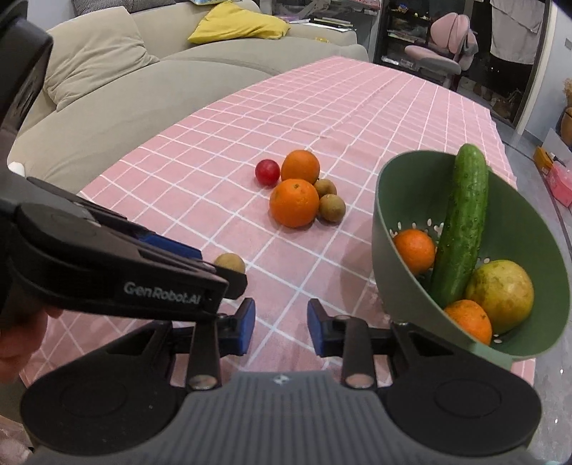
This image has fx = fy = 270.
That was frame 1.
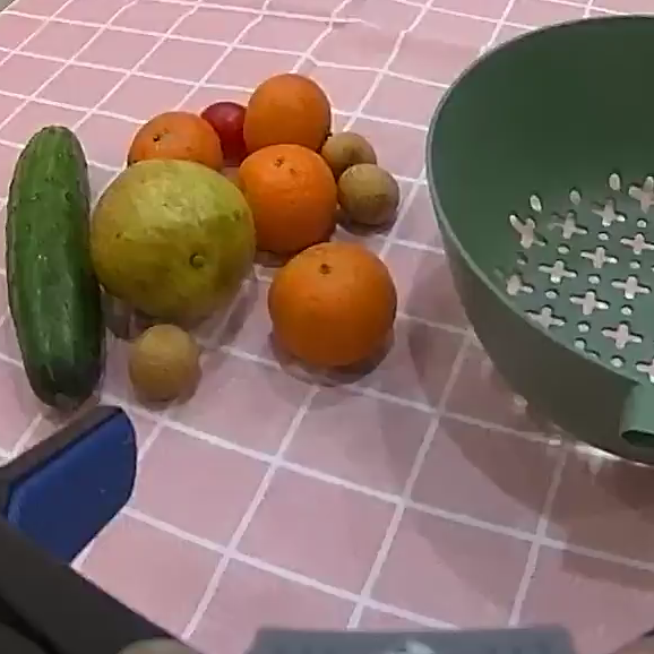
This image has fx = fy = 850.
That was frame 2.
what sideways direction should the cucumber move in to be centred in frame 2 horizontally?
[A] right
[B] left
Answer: A
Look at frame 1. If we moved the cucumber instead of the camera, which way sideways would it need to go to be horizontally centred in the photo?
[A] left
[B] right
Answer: A
